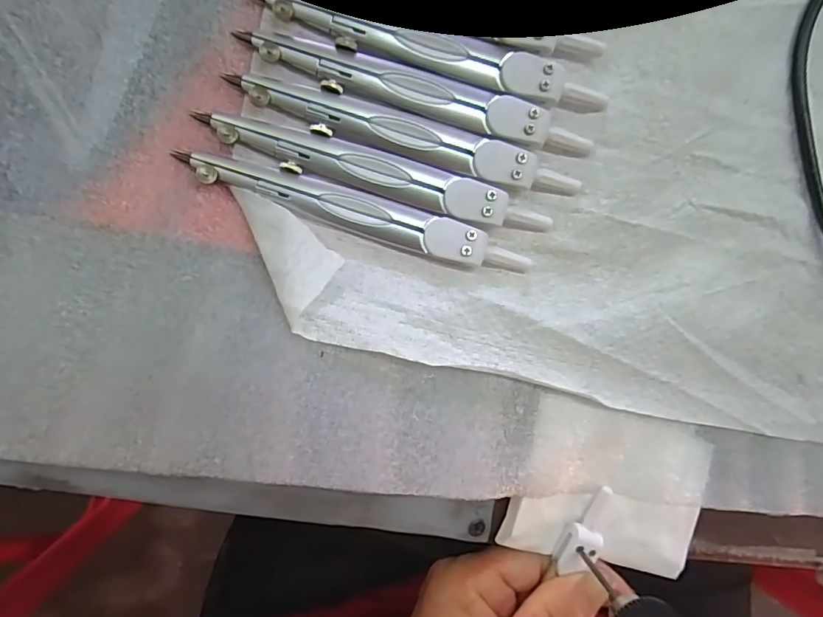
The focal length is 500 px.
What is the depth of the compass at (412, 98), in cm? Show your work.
Endpoints: (237, 39), (585, 139)
Physical span ≈ 12.9 cm
Span in pixels = √((585 − 237)² + (139 − 39)²) = 362 px
Distance from the camera = focal length × physical span / span in pixels = 500 × 12.9 / 362 = 17.8 cm
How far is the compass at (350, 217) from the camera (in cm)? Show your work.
Endpoints: (173, 155), (530, 265)
Physical span ≈ 13.3 cm
Span in pixels = √((530 − 173)² + (265 − 155)²) = 374 px
Distance from the camera = focal length × physical span / span in pixels = 500 × 13.3 / 374 = 17.8 cm
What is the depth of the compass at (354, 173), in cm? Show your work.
Endpoints: (189, 114), (550, 225)
Physical span ≈ 13.5 cm
Span in pixels = √((550 − 189)² + (225 − 114)²) = 378 px
Distance from the camera = focal length × physical span / span in pixels = 500 × 13.5 / 378 = 17.9 cm
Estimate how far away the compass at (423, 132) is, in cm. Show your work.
Endpoints: (226, 79), (582, 185)
Physical span ≈ 13.3 cm
Span in pixels = √((582 − 226)² + (185 − 79)²) = 371 px
Distance from the camera = focal length × physical span / span in pixels = 500 × 13.3 / 371 = 17.9 cm
